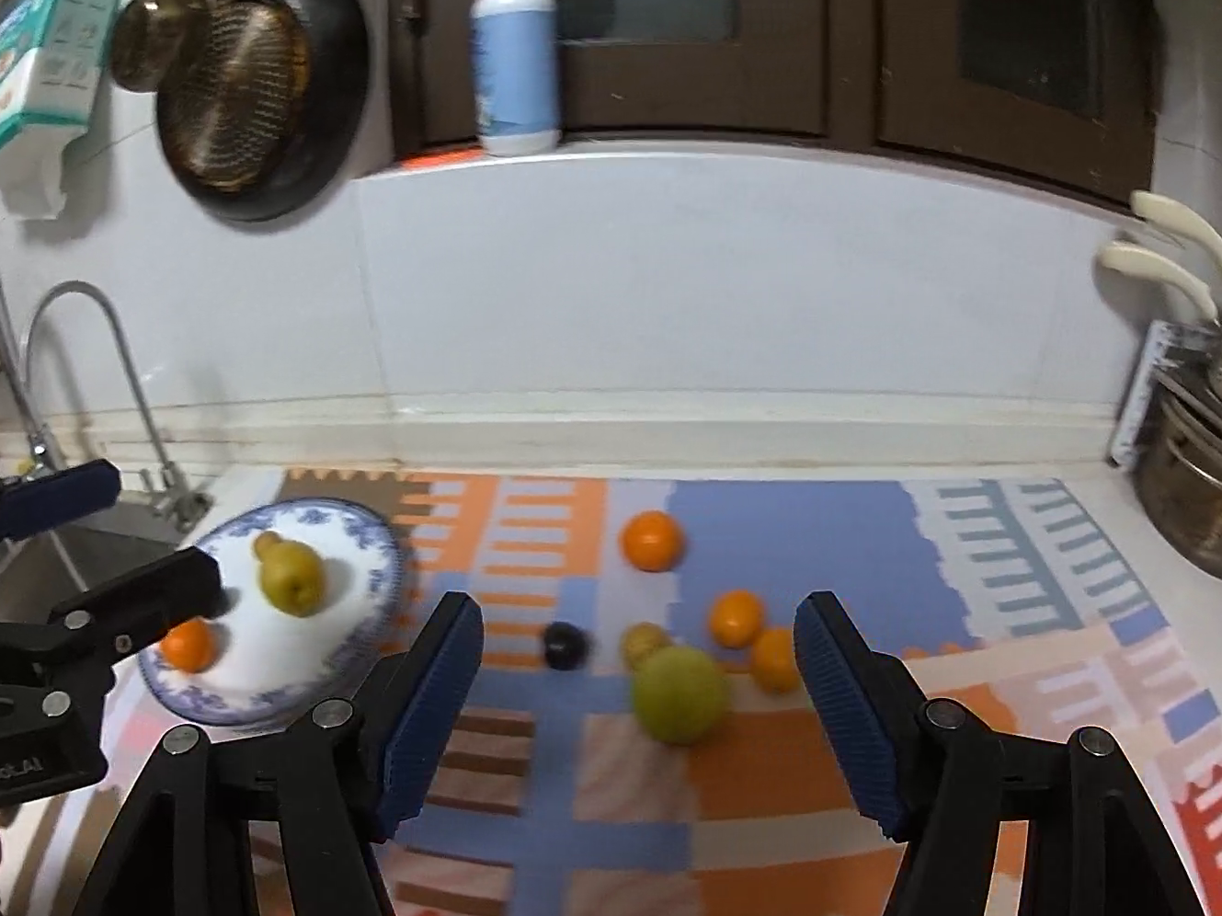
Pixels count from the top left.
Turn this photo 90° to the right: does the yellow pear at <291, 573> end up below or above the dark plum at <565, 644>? above
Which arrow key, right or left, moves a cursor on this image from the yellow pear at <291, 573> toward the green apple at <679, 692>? right
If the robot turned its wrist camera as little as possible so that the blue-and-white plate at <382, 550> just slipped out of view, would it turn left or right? right
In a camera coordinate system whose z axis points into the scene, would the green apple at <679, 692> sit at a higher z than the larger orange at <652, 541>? no
